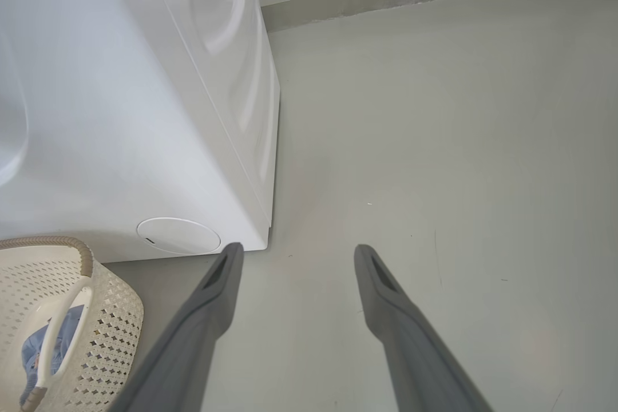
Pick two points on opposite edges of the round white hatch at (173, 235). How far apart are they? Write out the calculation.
Real size ≈ 10.7 cm
Edges: (136, 231), (221, 241)
Size in the image = sqrt((221 - 136)^2 + (241 - 231)^2) = 86 px
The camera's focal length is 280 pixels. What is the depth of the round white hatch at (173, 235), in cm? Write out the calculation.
Distance = focal length * real size / size in the image = 280 * 10.7 / 86 = 34.8 cm
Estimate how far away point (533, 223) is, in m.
0.360
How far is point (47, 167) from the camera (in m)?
0.257
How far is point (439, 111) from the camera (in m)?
0.503
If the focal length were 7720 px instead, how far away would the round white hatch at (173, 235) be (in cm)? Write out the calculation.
Distance = focal length * real size / size in the image = 7720 * 10.7 / 86 = 960.5 cm
